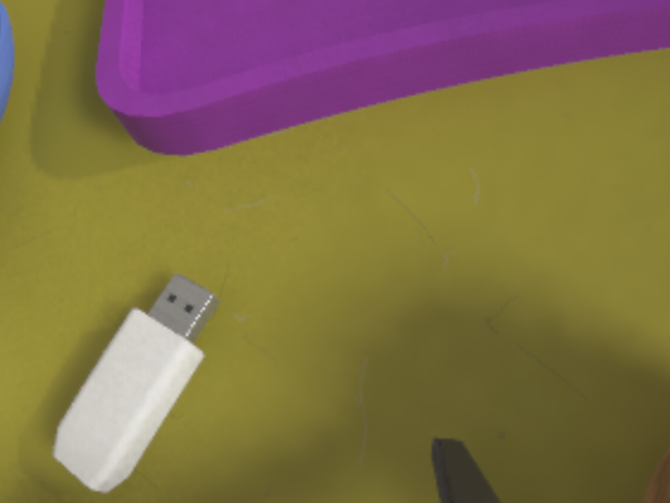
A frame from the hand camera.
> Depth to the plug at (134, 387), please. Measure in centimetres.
11.0 centimeters.
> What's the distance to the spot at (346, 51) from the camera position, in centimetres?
13.4 centimeters.
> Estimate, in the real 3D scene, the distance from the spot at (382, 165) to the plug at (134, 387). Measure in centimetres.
7.8 centimeters.
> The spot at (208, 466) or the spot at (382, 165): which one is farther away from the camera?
The spot at (382, 165).
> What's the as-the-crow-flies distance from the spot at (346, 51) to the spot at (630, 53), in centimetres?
8.5 centimeters.
